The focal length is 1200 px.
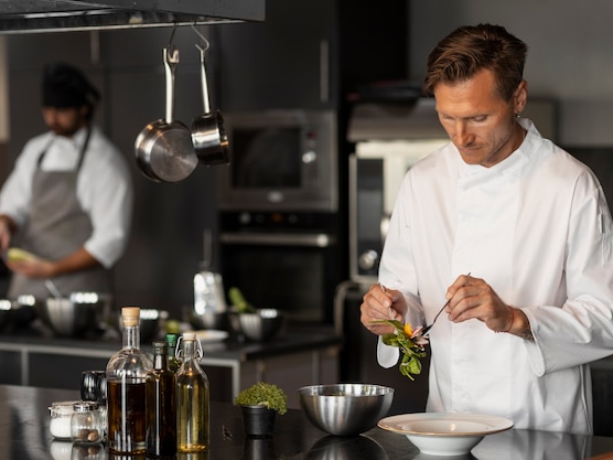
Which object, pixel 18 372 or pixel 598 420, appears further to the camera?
pixel 18 372

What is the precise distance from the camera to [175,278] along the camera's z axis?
246 inches

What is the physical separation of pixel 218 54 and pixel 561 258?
347cm

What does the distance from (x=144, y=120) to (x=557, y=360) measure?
3.85 meters

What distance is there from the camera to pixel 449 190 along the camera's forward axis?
9.92ft

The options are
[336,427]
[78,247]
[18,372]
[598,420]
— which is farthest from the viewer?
[78,247]

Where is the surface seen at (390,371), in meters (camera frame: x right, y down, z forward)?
(0.38, 0.64, 5.47)

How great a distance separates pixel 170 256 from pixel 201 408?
3793 millimetres

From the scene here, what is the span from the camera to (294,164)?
19.5ft

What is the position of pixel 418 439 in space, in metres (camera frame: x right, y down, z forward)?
(0.22, 0.41, 2.37)

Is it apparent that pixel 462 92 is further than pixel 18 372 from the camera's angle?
No

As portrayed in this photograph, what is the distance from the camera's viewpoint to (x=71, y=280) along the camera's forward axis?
5.60 meters

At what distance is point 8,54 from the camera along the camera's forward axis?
21.9 feet

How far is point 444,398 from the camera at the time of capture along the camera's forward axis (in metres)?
3.02

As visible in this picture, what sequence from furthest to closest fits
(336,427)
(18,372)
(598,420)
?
(18,372) > (598,420) > (336,427)

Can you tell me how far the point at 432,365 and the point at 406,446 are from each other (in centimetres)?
60

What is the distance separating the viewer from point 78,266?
552 centimetres

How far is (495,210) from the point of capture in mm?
2935

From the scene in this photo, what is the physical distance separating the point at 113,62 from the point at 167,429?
162 inches

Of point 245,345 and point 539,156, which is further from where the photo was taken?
point 245,345

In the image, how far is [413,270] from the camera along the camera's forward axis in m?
3.11

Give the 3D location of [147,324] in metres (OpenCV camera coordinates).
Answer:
(-0.61, 0.36, 4.63)

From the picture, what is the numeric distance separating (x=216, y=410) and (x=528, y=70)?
352cm
